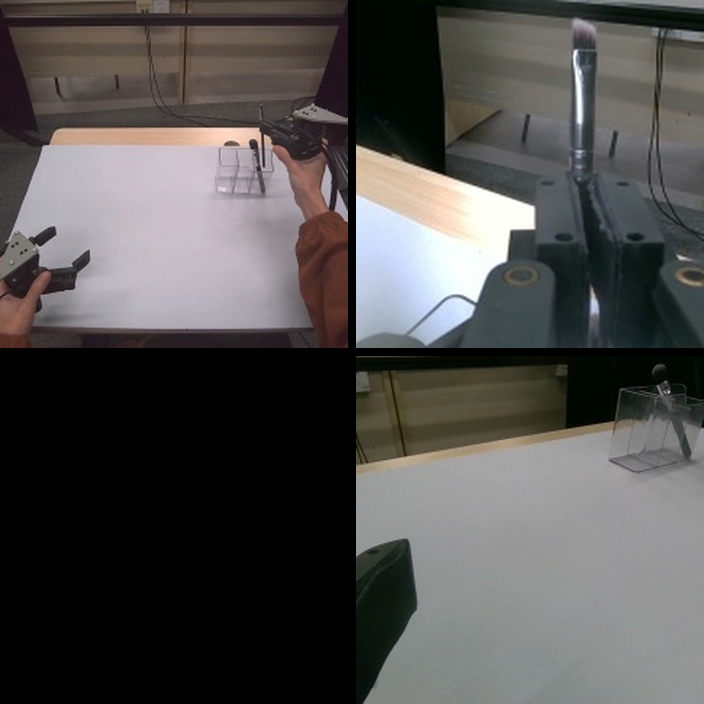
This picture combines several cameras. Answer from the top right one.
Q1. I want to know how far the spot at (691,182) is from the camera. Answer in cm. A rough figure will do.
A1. Maybe 160 centimeters.

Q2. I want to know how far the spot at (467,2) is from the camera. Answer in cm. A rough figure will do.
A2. Maybe 109 centimeters.

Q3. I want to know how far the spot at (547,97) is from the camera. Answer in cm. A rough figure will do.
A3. Maybe 156 centimeters.

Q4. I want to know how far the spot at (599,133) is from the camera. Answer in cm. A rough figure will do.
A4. Maybe 194 centimeters.

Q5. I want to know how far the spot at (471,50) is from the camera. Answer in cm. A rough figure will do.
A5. Maybe 161 centimeters.

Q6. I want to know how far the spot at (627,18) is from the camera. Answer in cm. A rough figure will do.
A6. Maybe 90 centimeters.

